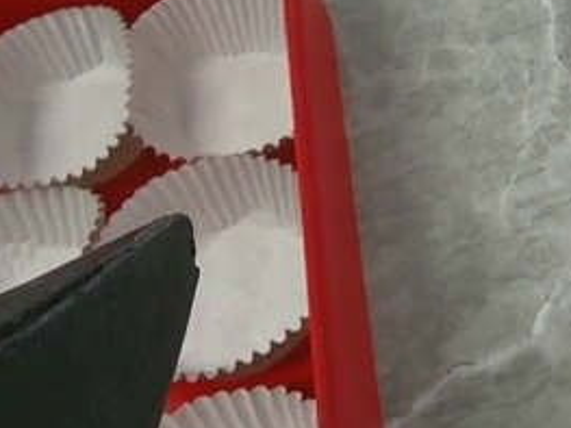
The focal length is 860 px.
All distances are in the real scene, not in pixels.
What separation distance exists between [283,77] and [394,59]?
0.04m

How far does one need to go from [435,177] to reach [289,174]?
52 mm

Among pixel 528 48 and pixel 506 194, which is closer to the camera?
pixel 506 194

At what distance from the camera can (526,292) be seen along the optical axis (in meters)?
0.25

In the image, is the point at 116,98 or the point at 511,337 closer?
the point at 511,337

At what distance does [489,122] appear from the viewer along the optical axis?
0.29 metres

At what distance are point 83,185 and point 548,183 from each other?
15.4cm

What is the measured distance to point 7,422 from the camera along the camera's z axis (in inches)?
4.01

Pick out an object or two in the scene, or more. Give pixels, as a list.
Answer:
- red box [328,161]

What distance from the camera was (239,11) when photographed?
325mm

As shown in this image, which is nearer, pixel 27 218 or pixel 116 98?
pixel 27 218

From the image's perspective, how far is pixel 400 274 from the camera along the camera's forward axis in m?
0.27

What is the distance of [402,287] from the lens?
26.7 centimetres

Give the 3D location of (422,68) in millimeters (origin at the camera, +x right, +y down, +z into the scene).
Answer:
(50, -54, 311)

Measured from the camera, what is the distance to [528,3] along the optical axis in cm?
31.3

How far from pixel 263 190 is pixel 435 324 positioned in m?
0.07

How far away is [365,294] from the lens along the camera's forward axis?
266 millimetres

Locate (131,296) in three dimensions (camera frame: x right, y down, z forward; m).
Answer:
(-0.021, 0.012, 0.132)
